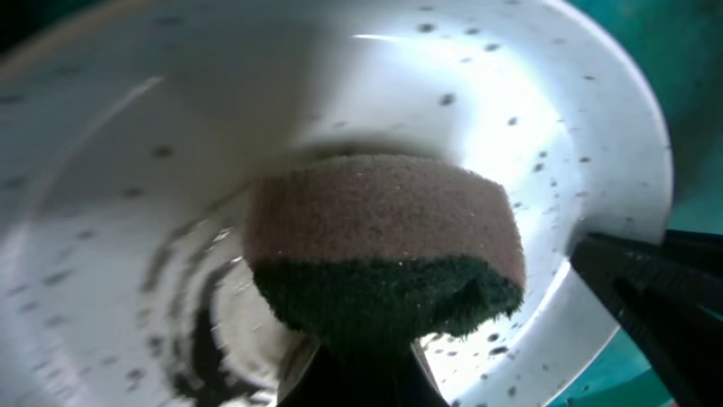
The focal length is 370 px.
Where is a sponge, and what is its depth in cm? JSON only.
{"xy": [382, 248], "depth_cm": 6.4}
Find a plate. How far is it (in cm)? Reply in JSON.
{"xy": [172, 97], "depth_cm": 7.2}
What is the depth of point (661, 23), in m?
0.093
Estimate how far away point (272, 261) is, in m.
0.066
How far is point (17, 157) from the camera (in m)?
0.066
